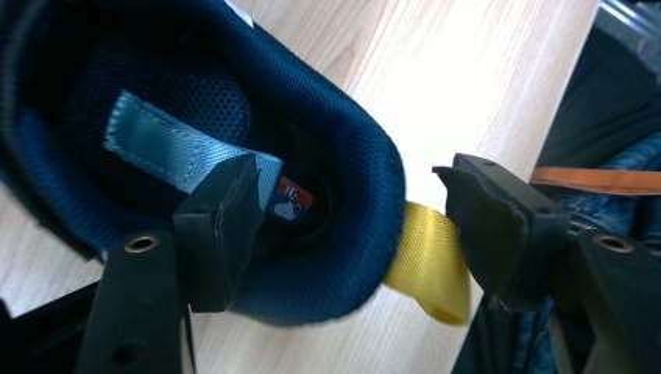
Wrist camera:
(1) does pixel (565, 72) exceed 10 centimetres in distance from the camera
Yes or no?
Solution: yes
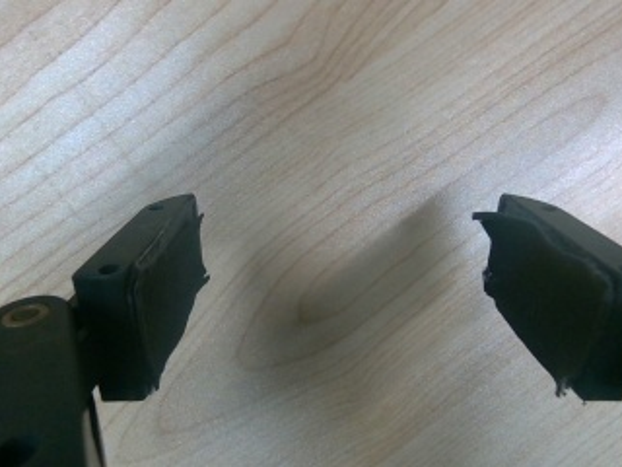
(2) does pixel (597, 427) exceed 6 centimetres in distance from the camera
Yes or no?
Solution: yes
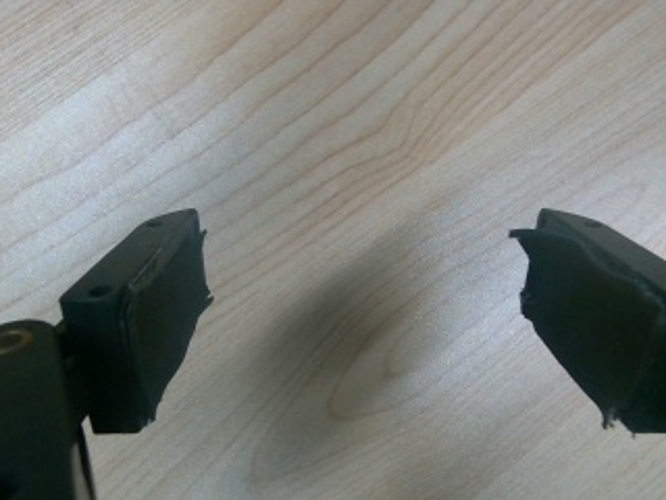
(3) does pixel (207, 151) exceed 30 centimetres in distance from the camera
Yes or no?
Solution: no
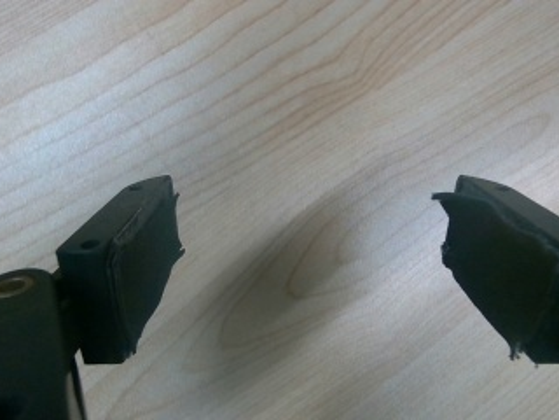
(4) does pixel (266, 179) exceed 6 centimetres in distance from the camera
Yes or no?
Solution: yes
